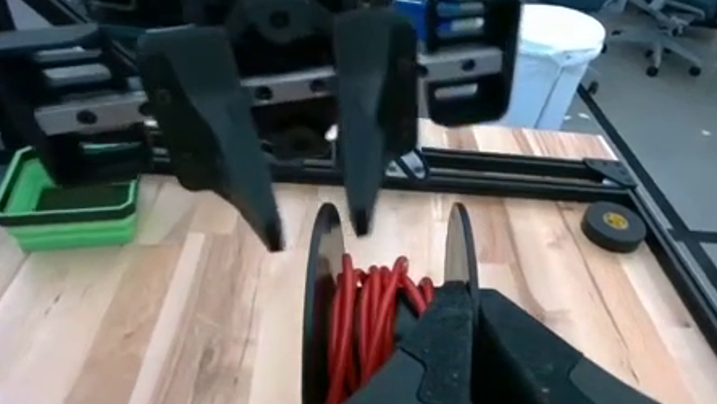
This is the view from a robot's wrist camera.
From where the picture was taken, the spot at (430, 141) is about 74.1 cm away.
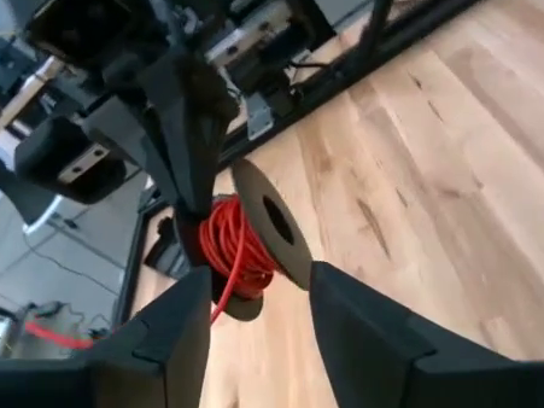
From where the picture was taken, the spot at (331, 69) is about 68.0 cm away.
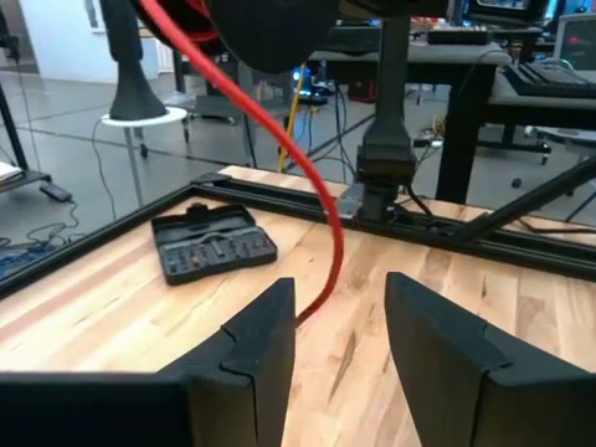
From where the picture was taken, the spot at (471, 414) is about 6.3 cm away.
